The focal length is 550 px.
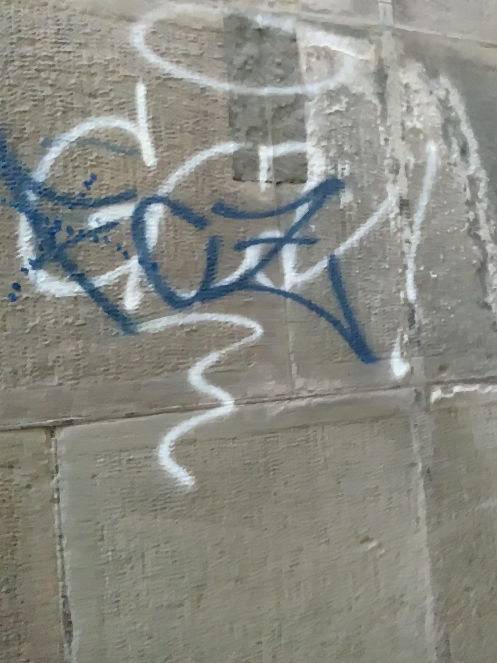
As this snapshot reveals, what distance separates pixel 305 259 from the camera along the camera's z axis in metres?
1.26

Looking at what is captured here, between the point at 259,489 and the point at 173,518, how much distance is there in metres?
0.19

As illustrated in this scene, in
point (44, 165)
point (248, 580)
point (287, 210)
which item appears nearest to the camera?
point (44, 165)

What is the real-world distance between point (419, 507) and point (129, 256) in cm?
89

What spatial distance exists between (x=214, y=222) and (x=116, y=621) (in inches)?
32.4

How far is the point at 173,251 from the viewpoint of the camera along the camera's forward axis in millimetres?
1155

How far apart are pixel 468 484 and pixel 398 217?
676mm

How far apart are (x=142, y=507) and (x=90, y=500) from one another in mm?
102

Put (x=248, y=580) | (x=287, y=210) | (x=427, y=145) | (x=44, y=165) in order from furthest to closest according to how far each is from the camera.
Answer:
(x=427, y=145) > (x=287, y=210) > (x=248, y=580) > (x=44, y=165)

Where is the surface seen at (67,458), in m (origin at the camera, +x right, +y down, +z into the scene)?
(-0.35, 0.26, 1.06)

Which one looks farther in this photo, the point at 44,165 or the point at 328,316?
the point at 328,316

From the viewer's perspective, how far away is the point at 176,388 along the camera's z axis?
1.14m

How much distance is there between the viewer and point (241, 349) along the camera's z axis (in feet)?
3.91

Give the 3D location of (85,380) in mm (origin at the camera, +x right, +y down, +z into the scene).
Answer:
(-317, 111, 1078)

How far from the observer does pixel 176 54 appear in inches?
47.0

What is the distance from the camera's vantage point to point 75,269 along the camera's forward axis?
1088 millimetres

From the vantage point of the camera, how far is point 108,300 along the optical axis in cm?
110

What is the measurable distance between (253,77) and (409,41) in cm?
46

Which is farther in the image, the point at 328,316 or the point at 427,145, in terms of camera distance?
the point at 427,145

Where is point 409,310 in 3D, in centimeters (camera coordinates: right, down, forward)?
(40, -3, 134)

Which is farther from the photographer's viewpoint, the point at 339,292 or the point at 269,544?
the point at 339,292

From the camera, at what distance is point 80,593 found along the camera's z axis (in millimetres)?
1043

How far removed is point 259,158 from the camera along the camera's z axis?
1.24 m
